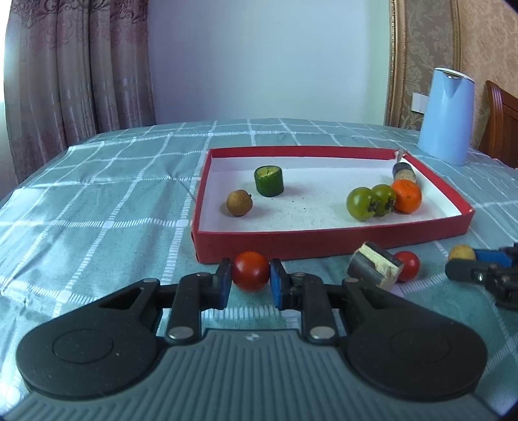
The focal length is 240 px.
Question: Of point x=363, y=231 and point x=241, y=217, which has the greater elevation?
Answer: Of point x=363, y=231 and point x=241, y=217, point x=363, y=231 is higher.

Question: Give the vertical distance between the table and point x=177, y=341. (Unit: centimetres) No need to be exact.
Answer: Relative to the table, the height of point x=177, y=341 is 8 cm.

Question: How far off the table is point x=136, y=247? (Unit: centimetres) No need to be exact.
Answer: Point x=136, y=247 is 0 cm above the table.

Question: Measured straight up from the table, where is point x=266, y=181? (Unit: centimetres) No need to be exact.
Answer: Relative to the table, the height of point x=266, y=181 is 2 cm.

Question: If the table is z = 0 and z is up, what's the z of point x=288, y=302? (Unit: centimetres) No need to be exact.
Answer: Relative to the table, the height of point x=288, y=302 is 5 cm.

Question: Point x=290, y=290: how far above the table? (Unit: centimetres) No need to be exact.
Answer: Relative to the table, the height of point x=290, y=290 is 6 cm.

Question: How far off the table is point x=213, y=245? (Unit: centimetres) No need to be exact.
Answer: Measured up from the table, point x=213, y=245 is at 2 cm.

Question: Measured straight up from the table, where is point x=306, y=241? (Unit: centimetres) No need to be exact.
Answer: Measured up from the table, point x=306, y=241 is at 2 cm.

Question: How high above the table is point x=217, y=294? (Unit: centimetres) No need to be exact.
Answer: Relative to the table, the height of point x=217, y=294 is 6 cm.

